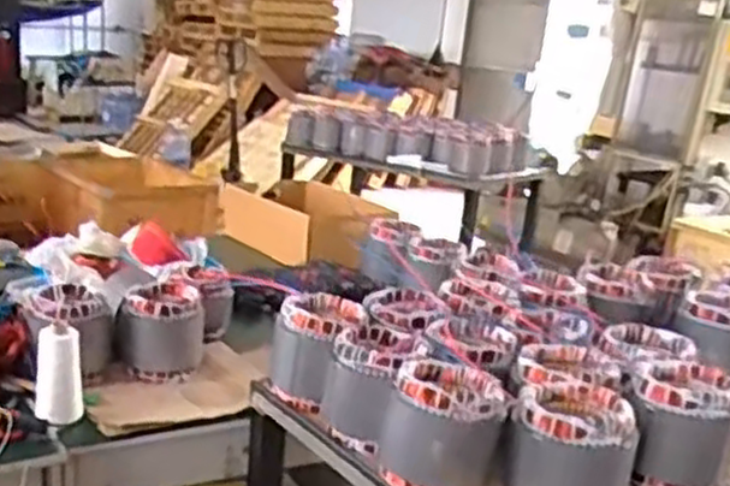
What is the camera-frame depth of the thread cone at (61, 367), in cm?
153.1
